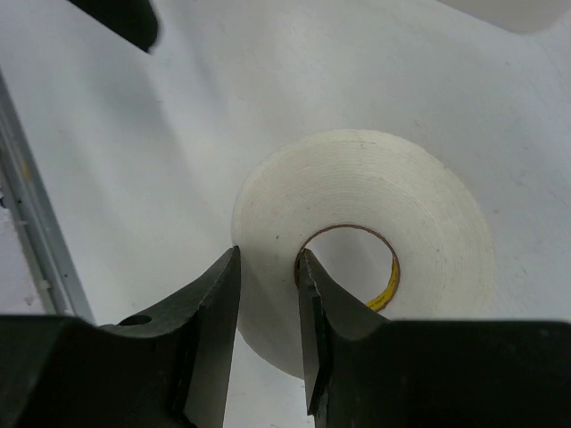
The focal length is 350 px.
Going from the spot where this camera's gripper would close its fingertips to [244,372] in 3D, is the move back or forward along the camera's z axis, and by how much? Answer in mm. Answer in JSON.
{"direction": "forward", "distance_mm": 108}

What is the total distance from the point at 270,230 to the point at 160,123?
0.654 ft

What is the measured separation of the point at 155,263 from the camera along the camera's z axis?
28.1 centimetres

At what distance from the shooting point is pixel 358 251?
24.4cm

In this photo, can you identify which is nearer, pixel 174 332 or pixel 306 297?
pixel 174 332

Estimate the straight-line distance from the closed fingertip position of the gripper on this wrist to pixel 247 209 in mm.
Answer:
26

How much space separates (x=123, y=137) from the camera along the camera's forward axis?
29.6cm

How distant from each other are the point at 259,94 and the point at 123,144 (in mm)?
125

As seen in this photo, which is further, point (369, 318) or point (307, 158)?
point (307, 158)

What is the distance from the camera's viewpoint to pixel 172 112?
0.286 metres

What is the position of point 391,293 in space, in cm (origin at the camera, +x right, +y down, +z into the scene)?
(4.0, 2.8, 13.3)

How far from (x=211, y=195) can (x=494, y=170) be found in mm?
200

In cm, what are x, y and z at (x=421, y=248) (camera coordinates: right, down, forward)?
(4.9, 1.1, 12.7)

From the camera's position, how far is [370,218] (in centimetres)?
13.0

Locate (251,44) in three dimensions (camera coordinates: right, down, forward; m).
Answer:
(-0.027, -0.137, 0.272)

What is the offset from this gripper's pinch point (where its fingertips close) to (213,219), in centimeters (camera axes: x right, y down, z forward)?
(-5.0, -1.6, 12.2)

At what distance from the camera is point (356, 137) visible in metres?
0.127

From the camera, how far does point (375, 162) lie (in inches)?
5.00

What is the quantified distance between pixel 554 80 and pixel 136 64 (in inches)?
12.25

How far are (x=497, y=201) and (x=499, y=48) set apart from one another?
0.102 metres

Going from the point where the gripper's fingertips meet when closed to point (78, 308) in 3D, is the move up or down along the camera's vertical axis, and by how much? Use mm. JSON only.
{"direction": "down", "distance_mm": 61}

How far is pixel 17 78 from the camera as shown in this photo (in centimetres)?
32.9

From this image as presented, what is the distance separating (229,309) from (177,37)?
26.3cm

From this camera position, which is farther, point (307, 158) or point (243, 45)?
point (243, 45)

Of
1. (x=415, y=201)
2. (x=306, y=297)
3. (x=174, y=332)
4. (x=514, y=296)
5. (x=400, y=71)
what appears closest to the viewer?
(x=174, y=332)

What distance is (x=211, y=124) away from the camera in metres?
0.276

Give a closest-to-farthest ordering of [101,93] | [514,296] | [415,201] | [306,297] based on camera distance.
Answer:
[306,297], [415,201], [514,296], [101,93]
